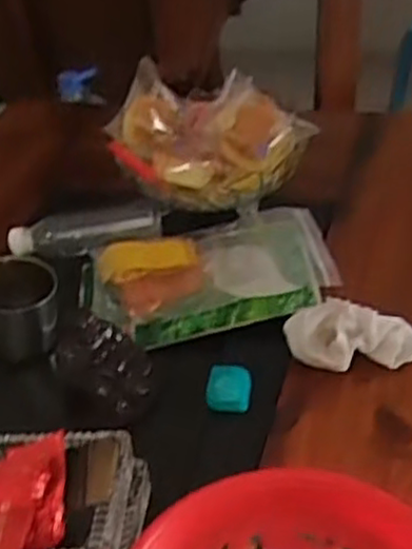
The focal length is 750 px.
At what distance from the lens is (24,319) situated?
76.0cm

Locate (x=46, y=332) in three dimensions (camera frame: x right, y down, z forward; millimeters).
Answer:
(-173, 64, 823)

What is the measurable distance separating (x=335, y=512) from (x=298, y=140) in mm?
453

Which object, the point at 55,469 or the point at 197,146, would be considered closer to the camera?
the point at 55,469

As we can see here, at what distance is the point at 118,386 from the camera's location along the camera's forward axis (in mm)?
711

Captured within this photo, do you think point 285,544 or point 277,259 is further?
point 277,259

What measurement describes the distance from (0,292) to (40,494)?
0.892ft

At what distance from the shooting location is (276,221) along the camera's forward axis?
2.934ft

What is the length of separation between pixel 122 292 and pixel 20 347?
128 mm

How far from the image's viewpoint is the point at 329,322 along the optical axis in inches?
27.90

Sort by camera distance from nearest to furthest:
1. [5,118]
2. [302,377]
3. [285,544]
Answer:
[285,544] → [302,377] → [5,118]

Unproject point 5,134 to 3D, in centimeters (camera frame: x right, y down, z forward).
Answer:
(-29.5, -20.3, 115.5)

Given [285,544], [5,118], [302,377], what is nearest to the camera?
[285,544]

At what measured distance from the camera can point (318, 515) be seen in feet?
1.880

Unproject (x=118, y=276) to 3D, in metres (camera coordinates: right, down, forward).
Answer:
(-0.098, 0.004, 0.851)

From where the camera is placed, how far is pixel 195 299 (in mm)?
812

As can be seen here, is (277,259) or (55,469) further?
(277,259)

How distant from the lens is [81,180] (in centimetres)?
109.1

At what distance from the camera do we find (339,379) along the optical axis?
705mm

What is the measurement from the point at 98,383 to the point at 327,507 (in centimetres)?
24.7

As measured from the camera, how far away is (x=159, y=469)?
0.775m

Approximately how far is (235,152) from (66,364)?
308 millimetres

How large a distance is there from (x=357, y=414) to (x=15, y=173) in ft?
2.190
